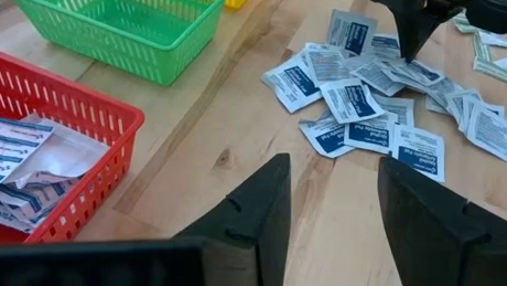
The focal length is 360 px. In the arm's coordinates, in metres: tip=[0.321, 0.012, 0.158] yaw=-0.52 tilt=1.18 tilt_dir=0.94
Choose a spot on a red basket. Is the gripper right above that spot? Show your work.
Red basket: at (6, 88)
Spot straight below the gripper: below the picture
Offset right in the picture ≈ -0.194 m
Offset up in the picture ≈ 0.120 m
Picture right, in the arm's axes = (cos(yaw), sin(yaw)) = (cos(-0.52), sin(-0.52)) = (0.868, -0.497)
Picture up, in the arm's axes = (-sin(yaw), cos(yaw)) = (0.497, 0.868)
Move = offset right * picture right + offset up * picture up = -0.194 * (0.868, -0.497) + 0.120 * (0.497, 0.868) = (-0.109, 0.201) m
Target = tip + move = (0.321, 0.012) + (-0.109, 0.201) = (0.212, 0.213) m
Length of the move = sqrt((-0.109)^2 + 0.201^2) = 0.229 m
Lined up (within 0.02 m)? 0.229 >= 0.02, so no
